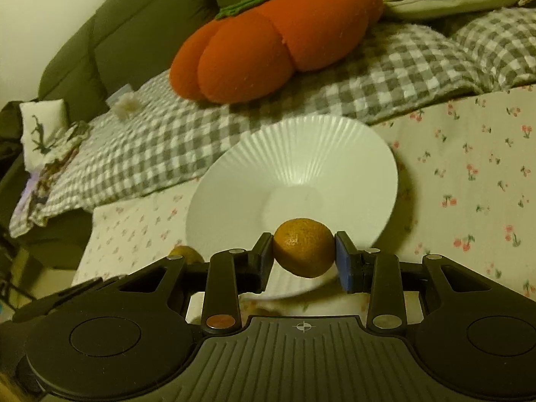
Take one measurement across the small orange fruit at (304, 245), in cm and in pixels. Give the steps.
Actual size ≈ 2.8 cm
Endpoints: (304, 218), (304, 277)
Apparent size = 277 - 218 = 59 px
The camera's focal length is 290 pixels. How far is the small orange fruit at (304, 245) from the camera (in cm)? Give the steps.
Depth = focal length × actual size / apparent size = 290 × 2.8 / 59 = 13.8 cm
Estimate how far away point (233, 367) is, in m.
0.043
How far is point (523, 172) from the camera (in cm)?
21.2
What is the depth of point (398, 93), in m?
0.318
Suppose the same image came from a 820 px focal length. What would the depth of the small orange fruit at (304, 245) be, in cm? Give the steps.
Depth = focal length × actual size / apparent size = 820 × 2.8 / 59 = 38.9 cm
